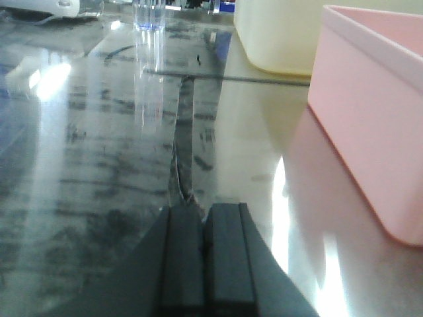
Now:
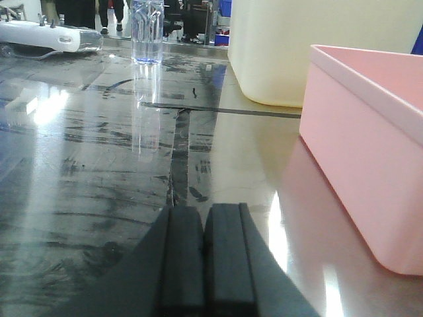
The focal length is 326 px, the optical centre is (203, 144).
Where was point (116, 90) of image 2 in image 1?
[118, 57]
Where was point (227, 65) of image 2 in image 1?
[233, 31]
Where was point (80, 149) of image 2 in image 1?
[82, 117]
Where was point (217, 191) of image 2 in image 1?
[222, 159]
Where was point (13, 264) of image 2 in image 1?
[14, 231]
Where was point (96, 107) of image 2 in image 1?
[97, 74]
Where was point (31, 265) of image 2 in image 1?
[33, 232]
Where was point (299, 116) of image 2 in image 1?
[307, 84]
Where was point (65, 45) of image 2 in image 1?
[64, 10]
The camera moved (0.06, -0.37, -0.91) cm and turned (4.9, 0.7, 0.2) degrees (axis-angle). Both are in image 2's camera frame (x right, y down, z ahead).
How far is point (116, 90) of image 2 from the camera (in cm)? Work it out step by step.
In image 1: (118, 57)
Lens distortion: small
Corrected for the turn = (118, 57) rotated by (-4.9, -0.7, -0.2) degrees = (115, 86)
Parallax in y = 86 - 90 = -4 px, too small to triangulate
Estimated depth: about 48.0 cm
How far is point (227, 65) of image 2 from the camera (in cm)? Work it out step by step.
In image 1: (233, 31)
Lens distortion: small
Corrected for the turn = (233, 31) rotated by (-4.9, -0.7, -0.2) degrees = (228, 61)
Parallax in y = 61 - 65 = -4 px, too small to triangulate
Estimated depth: about 72.1 cm
